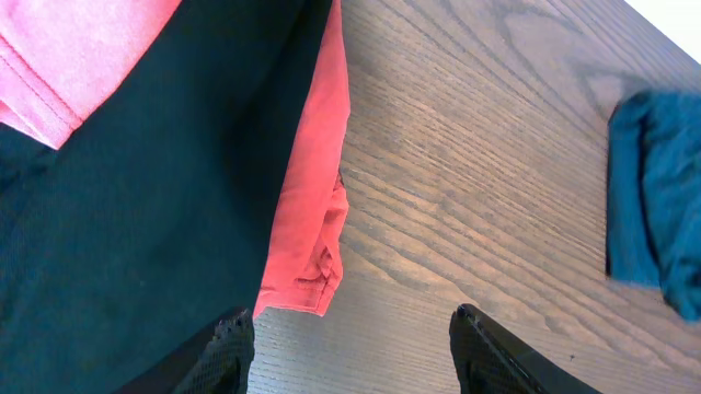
Input: How much do the fingers need to go left or right to get in line with the black cloth @ (x=653, y=234)? Use mm. Number only. Use signs: + is right.
Output: 315
Input: What is the projected distance from the fingertips to the black cloth @ (x=653, y=234) along the approach direction? Use mm. Number only.
Output: 245
